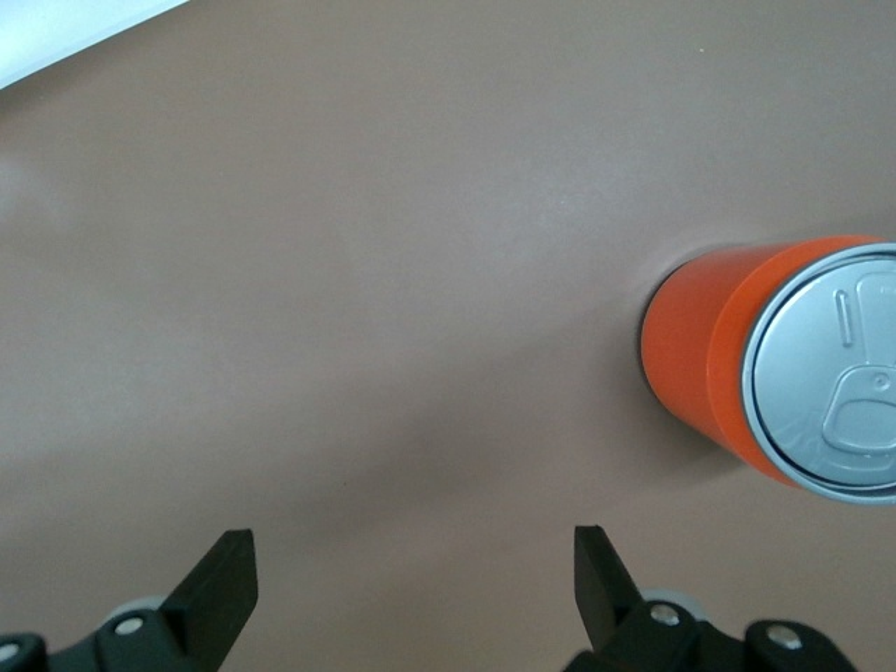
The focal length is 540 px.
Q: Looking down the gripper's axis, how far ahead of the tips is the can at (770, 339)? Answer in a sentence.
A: Depth-wise, along the approach, the can at (770, 339) lies in front of the fingers by 0.178 meters.
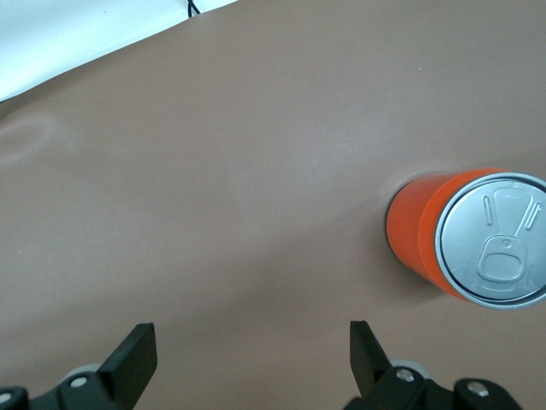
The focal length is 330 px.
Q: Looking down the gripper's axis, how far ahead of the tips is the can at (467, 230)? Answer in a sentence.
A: Depth-wise, along the approach, the can at (467, 230) lies in front of the fingers by 0.233 meters.
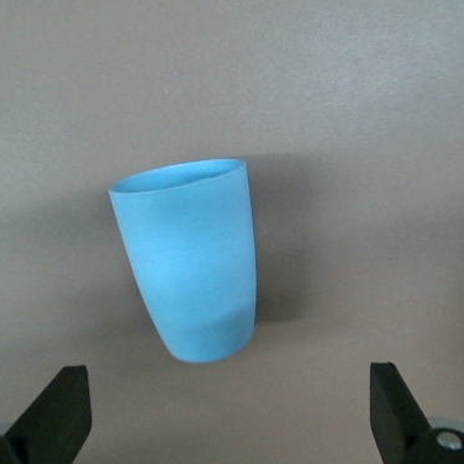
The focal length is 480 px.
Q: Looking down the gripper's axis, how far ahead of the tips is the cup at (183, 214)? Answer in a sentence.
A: Depth-wise, along the approach, the cup at (183, 214) lies in front of the fingers by 0.082 meters.
